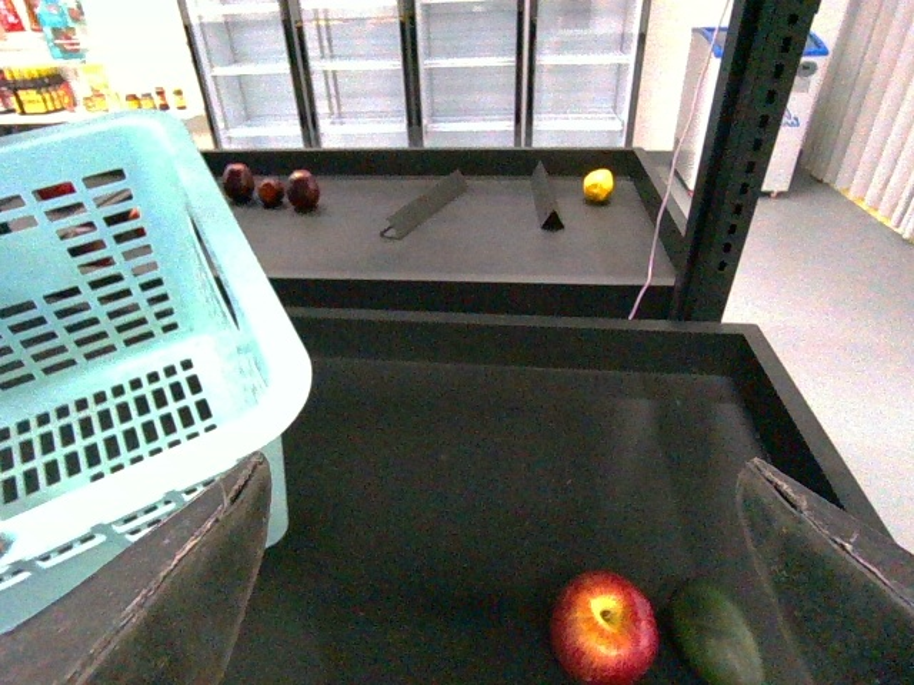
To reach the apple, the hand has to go right.
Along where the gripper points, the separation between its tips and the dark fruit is eighteen centimetres.
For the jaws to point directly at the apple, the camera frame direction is down.
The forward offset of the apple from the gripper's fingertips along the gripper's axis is eighteen centimetres.
